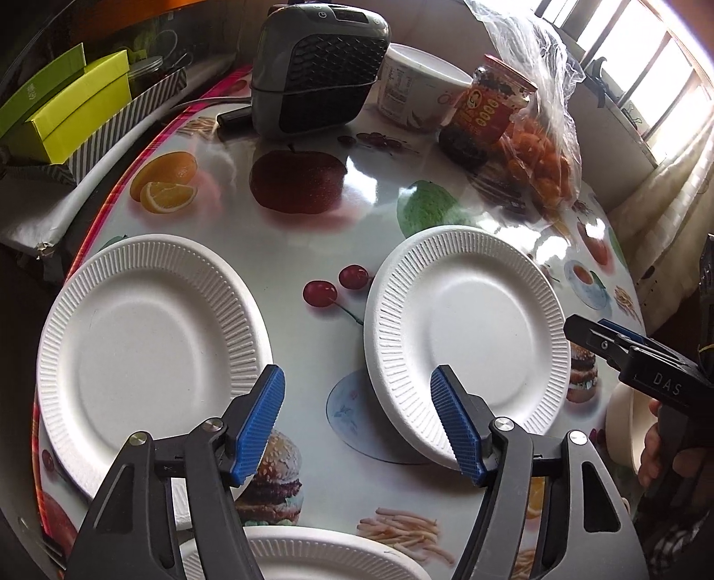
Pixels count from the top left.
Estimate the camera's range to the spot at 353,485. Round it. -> 0.13 m
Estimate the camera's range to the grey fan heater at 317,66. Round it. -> 0.15 m
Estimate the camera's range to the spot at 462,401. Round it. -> 0.09 m
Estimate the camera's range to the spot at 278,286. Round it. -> 0.16 m
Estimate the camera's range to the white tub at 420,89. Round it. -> 0.23 m
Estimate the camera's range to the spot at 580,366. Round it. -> 0.20 m
